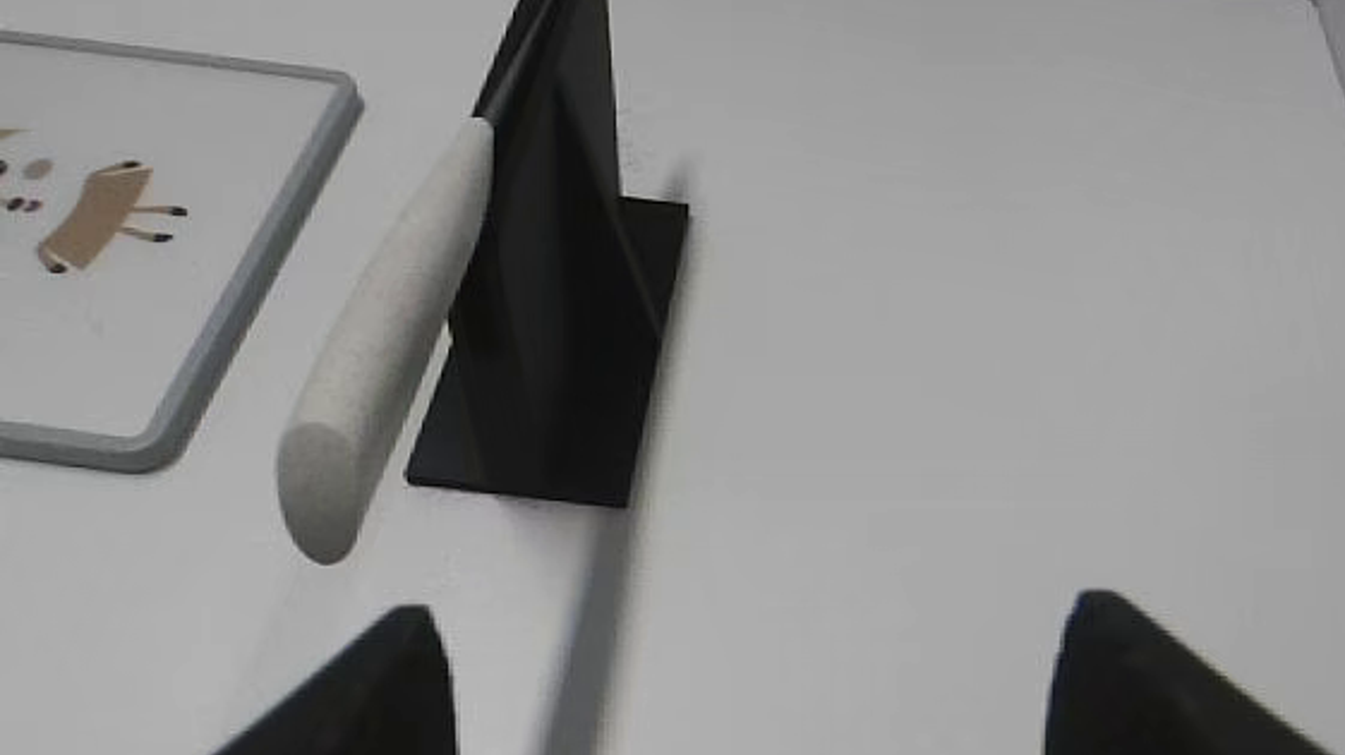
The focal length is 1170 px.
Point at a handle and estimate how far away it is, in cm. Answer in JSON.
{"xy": [339, 442], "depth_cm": 24.8}
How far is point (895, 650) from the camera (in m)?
0.387
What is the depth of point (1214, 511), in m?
0.427
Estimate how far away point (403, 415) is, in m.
0.275
